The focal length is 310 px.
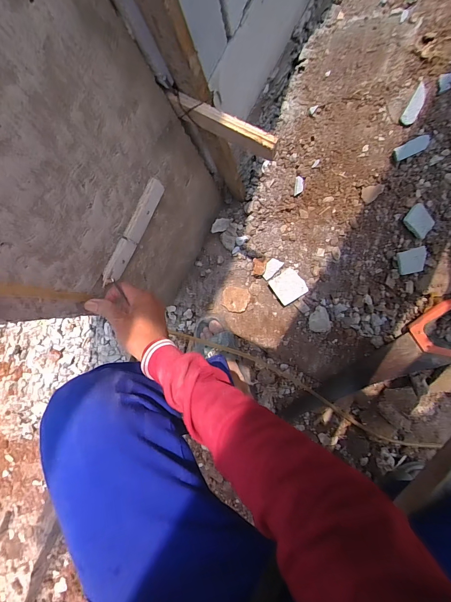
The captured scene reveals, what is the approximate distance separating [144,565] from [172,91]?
0.55 metres

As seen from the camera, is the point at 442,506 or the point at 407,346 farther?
the point at 407,346

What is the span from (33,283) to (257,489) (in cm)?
31.1

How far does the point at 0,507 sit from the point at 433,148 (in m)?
1.46

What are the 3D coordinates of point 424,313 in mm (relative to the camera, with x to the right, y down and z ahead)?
(438, 28, 684)

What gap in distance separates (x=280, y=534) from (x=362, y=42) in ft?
2.81

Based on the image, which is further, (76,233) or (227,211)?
(227,211)

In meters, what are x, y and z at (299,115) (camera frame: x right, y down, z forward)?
(0.162, -0.406, 0.680)

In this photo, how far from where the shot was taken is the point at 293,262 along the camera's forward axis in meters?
0.76

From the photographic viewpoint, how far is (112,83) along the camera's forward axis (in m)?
0.29

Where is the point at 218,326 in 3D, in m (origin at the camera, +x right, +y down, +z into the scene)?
(-0.017, 0.065, 0.788)

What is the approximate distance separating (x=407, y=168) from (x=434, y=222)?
12.8cm

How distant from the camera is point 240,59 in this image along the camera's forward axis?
474 millimetres

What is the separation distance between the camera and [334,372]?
2.504 ft

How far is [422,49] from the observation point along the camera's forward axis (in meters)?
0.58

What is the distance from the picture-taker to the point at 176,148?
0.45 metres

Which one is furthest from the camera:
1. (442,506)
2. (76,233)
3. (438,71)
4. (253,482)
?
(438,71)

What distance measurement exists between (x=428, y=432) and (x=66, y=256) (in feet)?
2.75

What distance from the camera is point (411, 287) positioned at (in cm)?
68.6

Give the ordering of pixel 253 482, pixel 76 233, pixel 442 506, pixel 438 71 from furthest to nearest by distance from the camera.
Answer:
pixel 438 71 → pixel 442 506 → pixel 76 233 → pixel 253 482

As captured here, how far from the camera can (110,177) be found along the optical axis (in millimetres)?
351

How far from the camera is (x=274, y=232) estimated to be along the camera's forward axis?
2.493ft

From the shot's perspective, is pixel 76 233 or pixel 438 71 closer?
pixel 76 233
